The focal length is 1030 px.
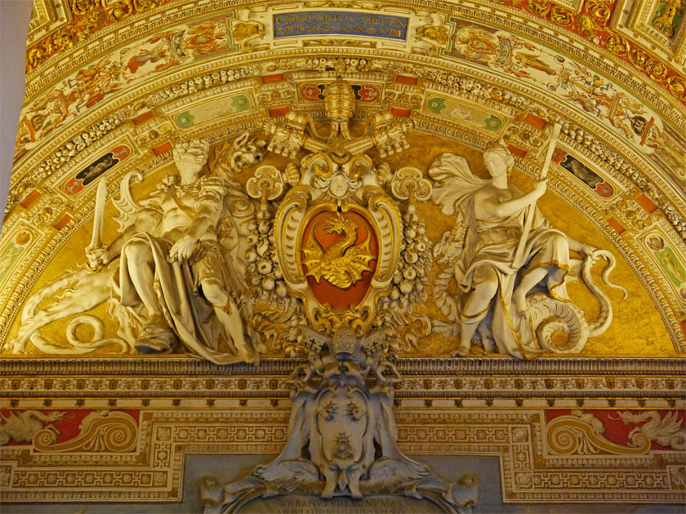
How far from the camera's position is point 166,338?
9750mm

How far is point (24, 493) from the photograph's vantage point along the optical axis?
9242mm

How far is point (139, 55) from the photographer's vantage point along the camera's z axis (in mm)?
10125

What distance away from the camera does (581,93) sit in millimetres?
10266

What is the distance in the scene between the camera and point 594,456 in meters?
9.43

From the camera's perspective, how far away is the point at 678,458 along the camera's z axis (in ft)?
30.9

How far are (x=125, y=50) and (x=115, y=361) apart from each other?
302cm

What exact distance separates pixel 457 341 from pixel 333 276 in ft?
4.50

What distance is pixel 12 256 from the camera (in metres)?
10.2

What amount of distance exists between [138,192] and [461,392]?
390 centimetres

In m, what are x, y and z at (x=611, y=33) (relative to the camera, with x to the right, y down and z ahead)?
(2.54, -2.12, 9.72)

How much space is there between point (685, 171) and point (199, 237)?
4.82 metres

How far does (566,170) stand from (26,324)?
18.5 feet

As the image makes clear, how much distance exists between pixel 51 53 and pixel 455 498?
18.2 feet

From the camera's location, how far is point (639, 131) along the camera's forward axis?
10.2 m

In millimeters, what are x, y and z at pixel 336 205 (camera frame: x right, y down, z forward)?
(-62, -525, 10391)

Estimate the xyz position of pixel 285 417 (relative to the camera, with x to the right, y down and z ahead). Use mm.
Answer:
(-536, 1494, 9555)

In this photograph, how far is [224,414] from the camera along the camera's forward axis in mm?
9578
